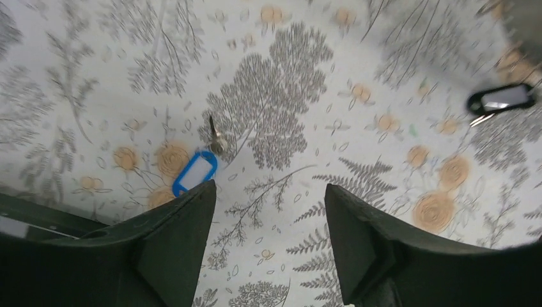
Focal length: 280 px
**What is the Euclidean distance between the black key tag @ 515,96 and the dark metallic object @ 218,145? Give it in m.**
0.265 m

